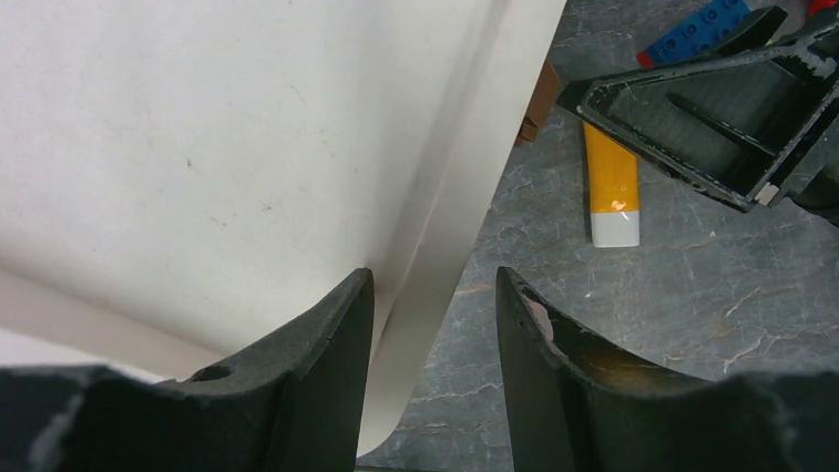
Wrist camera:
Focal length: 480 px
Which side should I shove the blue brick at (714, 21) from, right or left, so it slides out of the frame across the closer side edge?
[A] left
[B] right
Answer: A
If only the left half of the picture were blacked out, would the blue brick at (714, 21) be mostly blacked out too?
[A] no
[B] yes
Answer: A
